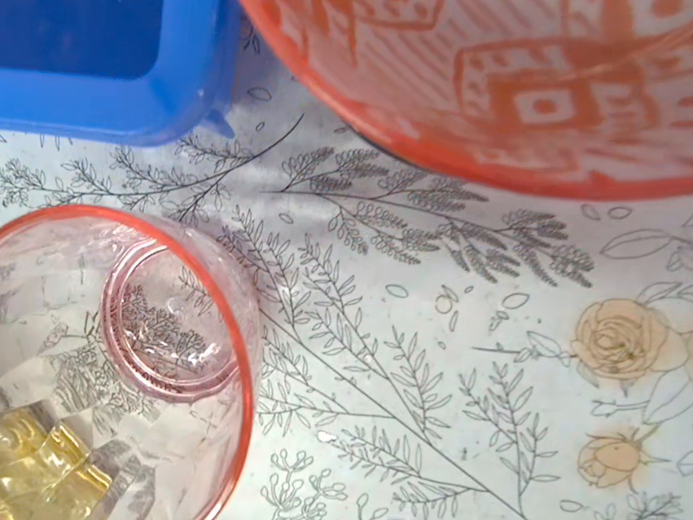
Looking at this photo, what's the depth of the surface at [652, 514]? Approx. 8.8 in
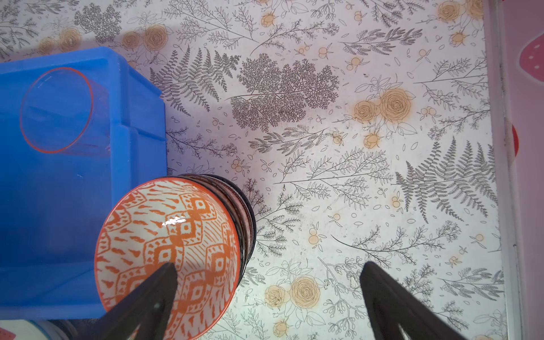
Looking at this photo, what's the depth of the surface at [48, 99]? Approx. 10.0 in
